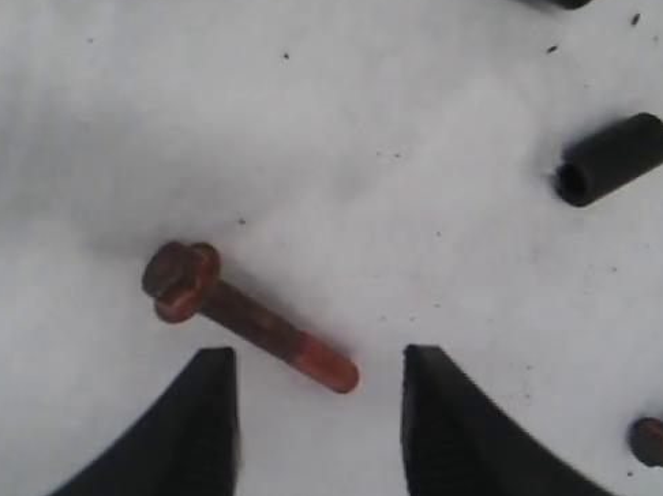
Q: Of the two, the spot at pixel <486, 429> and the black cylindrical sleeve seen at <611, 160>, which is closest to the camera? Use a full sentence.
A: Of the black cylindrical sleeve seen at <611, 160> and the spot at pixel <486, 429>, the one nearer the lens is the spot at pixel <486, 429>.
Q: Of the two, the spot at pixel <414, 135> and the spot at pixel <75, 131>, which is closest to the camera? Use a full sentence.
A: Of the spot at pixel <75, 131> and the spot at pixel <414, 135>, the one nearer the lens is the spot at pixel <75, 131>.
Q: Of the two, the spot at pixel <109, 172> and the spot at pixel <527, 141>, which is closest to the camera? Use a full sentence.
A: Of the spot at pixel <527, 141> and the spot at pixel <109, 172>, the one nearer the lens is the spot at pixel <109, 172>.
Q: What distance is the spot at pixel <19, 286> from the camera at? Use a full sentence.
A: The spot at pixel <19, 286> sits 15.2 cm from the camera.
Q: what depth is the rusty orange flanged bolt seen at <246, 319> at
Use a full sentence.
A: Looking through the camera, the rusty orange flanged bolt seen at <246, 319> is about 17.2 cm away.
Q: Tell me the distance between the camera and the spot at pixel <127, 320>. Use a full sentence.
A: The camera sees the spot at pixel <127, 320> at a depth of 16.7 cm.
